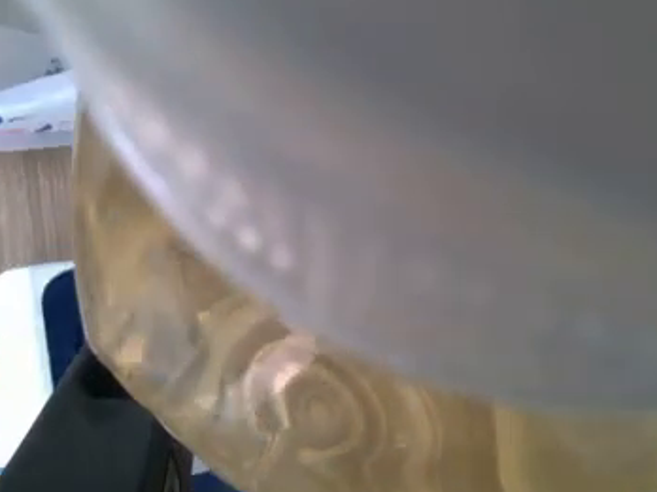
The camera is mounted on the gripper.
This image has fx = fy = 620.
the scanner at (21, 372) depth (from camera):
18 centimetres
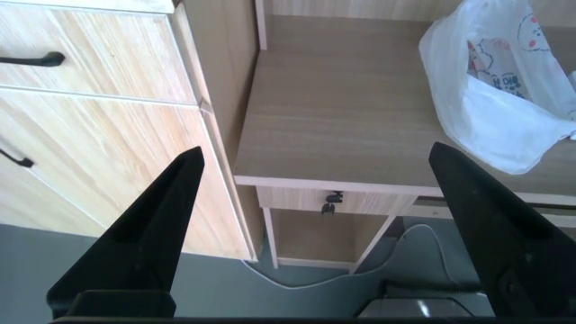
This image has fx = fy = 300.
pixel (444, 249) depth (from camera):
109 centimetres
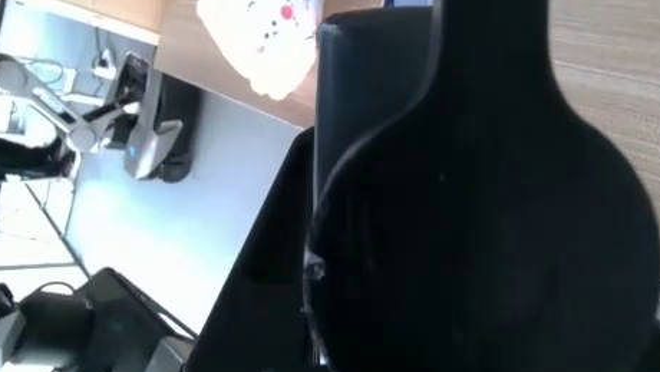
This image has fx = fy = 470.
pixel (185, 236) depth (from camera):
207 centimetres
